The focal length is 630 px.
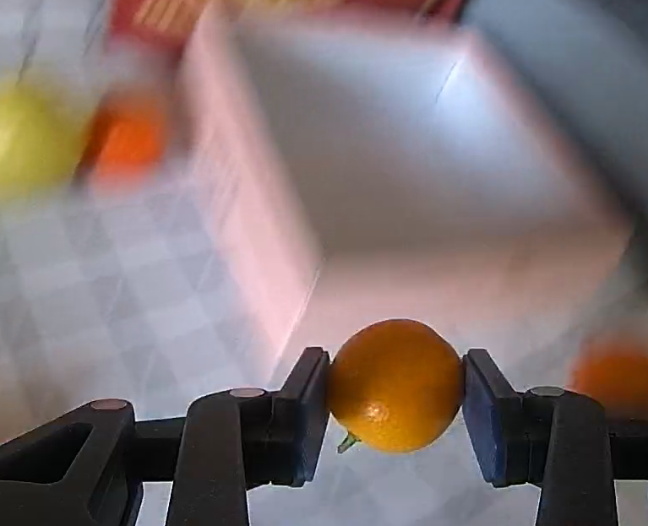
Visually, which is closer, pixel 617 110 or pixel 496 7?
pixel 617 110

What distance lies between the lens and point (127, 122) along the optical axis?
0.999 ft

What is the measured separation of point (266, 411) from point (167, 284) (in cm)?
19.8

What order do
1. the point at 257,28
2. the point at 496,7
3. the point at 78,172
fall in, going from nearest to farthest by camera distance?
the point at 78,172
the point at 257,28
the point at 496,7

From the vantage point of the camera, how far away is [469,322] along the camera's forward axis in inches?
12.82

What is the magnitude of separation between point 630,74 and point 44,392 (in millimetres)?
401

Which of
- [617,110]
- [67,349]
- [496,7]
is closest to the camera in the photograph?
[67,349]

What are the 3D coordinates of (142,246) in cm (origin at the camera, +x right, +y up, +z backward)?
(-8.9, 0.7, -30.3)

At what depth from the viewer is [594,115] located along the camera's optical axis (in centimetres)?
41.9

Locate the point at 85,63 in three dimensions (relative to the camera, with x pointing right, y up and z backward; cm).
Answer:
(-15.5, 12.3, -37.1)

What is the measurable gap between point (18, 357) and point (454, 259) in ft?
0.630

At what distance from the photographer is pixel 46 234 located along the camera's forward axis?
28.9cm

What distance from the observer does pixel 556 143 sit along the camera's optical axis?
0.367 m

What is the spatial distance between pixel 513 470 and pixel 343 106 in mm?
350

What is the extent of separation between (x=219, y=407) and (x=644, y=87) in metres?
0.393

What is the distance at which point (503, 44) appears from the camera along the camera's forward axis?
46.9 cm

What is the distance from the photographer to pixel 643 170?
0.398 m

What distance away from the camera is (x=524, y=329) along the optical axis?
1.156 feet

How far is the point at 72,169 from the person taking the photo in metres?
0.288

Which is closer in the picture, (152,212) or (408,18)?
(152,212)

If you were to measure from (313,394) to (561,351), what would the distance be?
27.2cm

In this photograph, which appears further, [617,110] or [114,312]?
[617,110]

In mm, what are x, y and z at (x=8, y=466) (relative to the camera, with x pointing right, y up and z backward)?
(-45, -29, -78)
